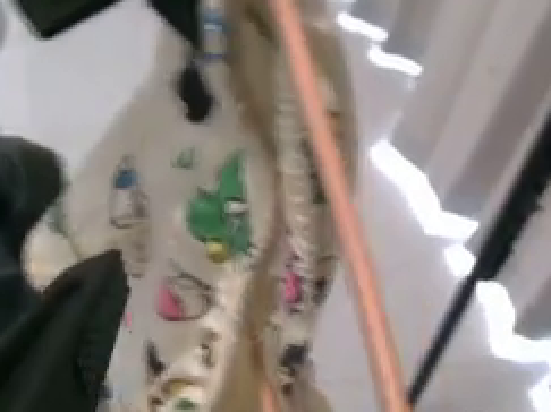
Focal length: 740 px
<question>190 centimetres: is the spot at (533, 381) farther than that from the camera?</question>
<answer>No.</answer>
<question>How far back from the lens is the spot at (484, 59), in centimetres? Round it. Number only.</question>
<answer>163</answer>
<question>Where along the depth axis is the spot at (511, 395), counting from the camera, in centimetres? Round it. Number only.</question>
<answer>137</answer>
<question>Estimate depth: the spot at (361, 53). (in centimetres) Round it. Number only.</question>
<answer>220</answer>
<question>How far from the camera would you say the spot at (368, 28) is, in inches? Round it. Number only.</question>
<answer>90</answer>
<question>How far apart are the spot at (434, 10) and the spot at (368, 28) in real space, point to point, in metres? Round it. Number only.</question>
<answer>0.36</answer>
